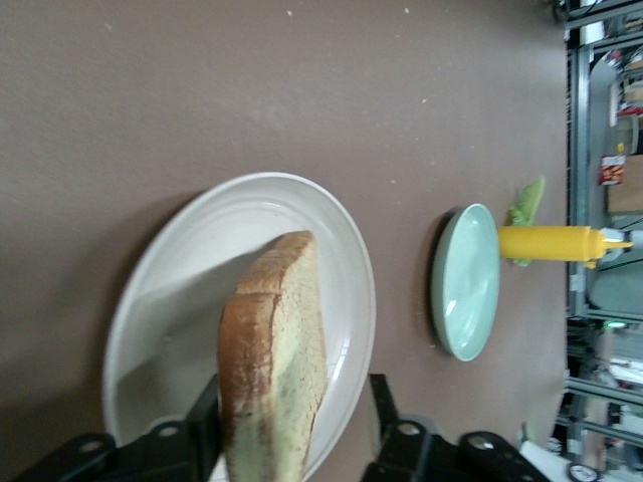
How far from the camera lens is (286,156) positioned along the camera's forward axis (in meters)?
0.268

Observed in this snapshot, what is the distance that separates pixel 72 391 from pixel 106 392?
0.083 feet

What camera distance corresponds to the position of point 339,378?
0.297m

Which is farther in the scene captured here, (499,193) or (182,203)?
(499,193)

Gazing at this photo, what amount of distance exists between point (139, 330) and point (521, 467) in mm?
155

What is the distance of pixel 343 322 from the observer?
30.2cm

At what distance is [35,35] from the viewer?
0.156 m

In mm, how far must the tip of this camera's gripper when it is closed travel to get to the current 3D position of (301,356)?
15

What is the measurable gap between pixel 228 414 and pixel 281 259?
75mm

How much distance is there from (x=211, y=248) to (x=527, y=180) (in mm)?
780

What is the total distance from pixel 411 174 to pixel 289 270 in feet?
0.917

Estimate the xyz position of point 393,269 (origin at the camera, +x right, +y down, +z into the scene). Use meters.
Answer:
(0.068, 0.024, 0.387)

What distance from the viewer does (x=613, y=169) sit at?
7.168 feet

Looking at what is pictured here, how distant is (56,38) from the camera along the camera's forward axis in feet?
0.530

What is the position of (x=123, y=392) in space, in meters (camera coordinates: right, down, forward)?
(-0.087, 0.064, 0.167)

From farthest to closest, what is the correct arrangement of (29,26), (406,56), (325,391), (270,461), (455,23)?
(455,23), (406,56), (325,391), (29,26), (270,461)

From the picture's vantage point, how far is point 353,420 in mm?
342

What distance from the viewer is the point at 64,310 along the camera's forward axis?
16.7 centimetres

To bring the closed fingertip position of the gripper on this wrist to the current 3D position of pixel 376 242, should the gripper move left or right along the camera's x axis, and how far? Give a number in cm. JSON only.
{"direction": "right", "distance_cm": 5.8}

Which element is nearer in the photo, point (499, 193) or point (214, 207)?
point (214, 207)

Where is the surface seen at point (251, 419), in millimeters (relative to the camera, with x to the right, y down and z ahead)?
(-23, 54, 121)

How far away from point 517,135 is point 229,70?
2.186ft

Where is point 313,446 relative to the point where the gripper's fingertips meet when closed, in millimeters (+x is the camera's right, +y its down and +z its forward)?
(3, 80, 109)

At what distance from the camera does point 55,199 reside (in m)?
0.163

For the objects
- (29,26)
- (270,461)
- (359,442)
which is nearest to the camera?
(270,461)

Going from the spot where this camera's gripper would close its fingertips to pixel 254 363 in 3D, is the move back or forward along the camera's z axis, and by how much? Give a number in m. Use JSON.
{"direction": "back", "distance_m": 0.045}

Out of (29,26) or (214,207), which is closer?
(29,26)
